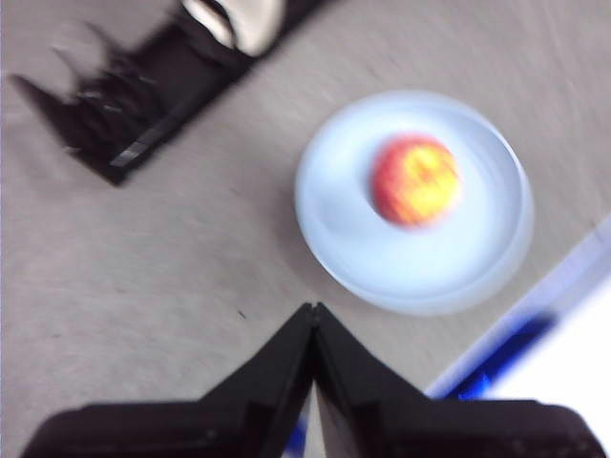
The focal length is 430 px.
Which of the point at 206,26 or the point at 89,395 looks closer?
the point at 89,395

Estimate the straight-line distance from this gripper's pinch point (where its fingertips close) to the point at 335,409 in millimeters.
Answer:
36

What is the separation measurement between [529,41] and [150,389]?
497 millimetres

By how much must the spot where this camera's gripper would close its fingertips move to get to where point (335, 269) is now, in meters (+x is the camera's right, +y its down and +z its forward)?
(0.019, 0.005, 0.255)

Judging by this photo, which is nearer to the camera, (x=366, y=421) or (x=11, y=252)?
(x=366, y=421)

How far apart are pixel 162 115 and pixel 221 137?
63 millimetres

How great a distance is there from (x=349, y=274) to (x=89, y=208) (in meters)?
0.28

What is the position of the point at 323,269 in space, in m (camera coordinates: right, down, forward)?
(0.010, 0.037, 0.400)

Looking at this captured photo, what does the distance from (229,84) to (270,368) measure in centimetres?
43.1

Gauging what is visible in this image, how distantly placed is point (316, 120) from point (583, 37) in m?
0.28

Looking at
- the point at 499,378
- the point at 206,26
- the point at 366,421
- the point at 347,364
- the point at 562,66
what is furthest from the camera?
the point at 206,26

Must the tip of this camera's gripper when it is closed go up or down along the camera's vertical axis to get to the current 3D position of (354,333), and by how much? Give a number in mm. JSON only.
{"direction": "down", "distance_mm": 61}

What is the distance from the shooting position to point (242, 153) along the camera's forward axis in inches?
17.74

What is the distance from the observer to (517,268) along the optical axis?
0.38 meters

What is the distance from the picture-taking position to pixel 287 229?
418 mm

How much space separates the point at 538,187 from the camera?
1.300 ft

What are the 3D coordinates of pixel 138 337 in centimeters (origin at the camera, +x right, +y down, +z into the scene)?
(-16.1, 10.0, 40.4)

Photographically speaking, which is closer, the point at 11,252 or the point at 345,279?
the point at 345,279

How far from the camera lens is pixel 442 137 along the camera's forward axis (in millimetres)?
419

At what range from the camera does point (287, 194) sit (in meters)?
0.43

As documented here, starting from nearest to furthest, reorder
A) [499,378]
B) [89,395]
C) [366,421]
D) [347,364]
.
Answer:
[366,421] → [347,364] → [499,378] → [89,395]

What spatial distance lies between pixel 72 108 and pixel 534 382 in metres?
0.51

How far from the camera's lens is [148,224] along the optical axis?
0.44m

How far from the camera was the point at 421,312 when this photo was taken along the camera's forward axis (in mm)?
377

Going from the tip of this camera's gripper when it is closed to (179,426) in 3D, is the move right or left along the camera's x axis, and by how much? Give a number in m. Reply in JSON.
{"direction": "left", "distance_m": 0.017}

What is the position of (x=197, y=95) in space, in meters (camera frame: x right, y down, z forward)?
(-0.121, -0.141, 0.456)

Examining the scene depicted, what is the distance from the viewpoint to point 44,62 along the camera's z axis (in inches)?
20.76
